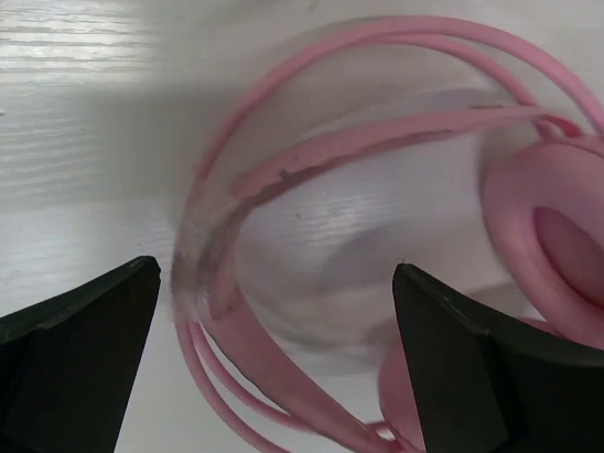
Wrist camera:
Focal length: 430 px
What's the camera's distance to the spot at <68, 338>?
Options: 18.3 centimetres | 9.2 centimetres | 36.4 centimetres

9.2 centimetres

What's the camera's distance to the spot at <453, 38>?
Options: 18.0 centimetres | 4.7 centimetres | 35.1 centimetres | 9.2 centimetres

18.0 centimetres

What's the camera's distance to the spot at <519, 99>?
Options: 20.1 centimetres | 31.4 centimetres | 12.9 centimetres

20.1 centimetres

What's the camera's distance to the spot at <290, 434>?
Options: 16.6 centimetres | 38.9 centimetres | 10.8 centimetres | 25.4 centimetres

25.4 centimetres

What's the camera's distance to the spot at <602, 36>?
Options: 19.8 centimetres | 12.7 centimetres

19.8 centimetres

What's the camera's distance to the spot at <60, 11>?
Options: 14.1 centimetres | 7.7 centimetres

14.1 centimetres

